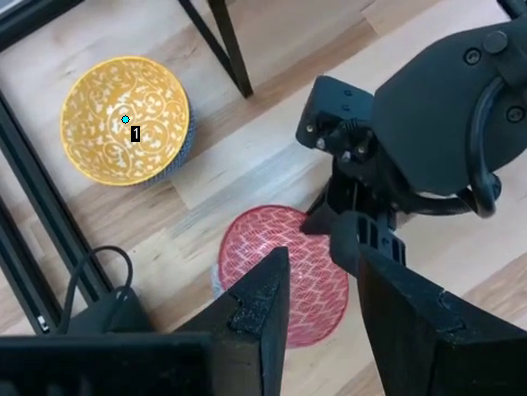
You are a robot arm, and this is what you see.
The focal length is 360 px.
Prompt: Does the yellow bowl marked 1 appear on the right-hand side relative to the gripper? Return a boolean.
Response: False

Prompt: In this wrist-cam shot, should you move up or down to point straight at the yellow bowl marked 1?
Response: up

